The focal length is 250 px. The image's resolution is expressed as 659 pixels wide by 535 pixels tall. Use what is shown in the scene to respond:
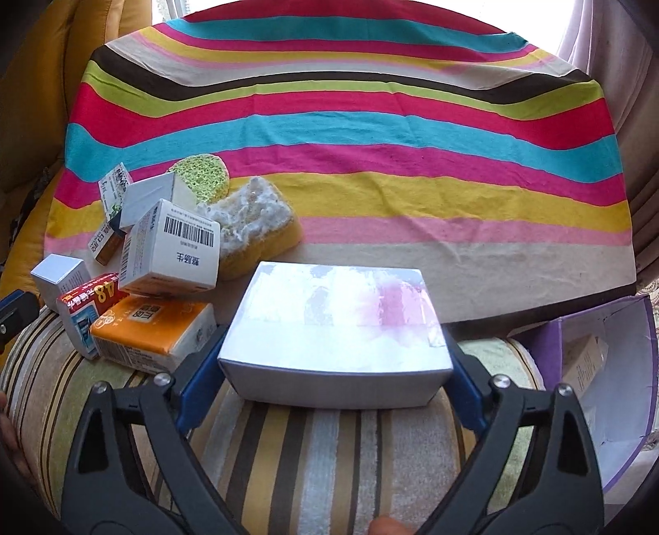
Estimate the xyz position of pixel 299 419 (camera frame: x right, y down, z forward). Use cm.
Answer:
(-1.5, 7.1, 9.2)

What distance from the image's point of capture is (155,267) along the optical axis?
0.094 meters

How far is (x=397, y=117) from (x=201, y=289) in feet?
0.863

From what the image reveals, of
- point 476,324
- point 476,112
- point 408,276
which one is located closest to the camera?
point 408,276

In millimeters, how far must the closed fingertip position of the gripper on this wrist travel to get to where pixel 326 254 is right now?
55

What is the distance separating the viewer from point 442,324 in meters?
0.147

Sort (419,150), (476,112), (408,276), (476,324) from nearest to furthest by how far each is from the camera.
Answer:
(408,276)
(476,324)
(419,150)
(476,112)

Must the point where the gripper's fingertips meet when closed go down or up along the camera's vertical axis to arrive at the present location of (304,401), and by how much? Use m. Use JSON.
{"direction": "down", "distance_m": 0.024}

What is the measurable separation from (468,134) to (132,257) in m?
0.341

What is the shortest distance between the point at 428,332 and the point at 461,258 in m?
0.098

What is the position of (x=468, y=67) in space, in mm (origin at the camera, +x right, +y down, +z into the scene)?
(263, -368, 337)

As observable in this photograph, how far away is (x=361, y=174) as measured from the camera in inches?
7.99

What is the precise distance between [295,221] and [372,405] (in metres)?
0.113

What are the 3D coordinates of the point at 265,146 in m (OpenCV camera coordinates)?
(-0.065, -0.107, 0.223)

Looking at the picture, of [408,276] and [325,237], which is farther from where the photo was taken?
[325,237]

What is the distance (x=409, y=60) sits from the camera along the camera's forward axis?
1.238 feet

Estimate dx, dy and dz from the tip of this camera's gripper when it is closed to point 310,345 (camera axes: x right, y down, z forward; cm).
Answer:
(-0.9, -0.4, -4.1)

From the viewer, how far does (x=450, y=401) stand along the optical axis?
7.9 cm

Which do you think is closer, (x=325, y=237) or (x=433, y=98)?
(x=325, y=237)

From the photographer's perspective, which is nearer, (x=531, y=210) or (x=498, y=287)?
(x=498, y=287)

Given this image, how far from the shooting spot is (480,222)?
7.26 inches

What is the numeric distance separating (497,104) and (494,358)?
1.377ft

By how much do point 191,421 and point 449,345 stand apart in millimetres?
101

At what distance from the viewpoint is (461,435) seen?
3.12 inches

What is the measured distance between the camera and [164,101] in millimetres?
290

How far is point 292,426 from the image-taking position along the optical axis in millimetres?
89

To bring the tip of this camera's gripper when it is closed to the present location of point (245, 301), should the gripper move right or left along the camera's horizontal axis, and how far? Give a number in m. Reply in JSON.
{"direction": "left", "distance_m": 0.040}
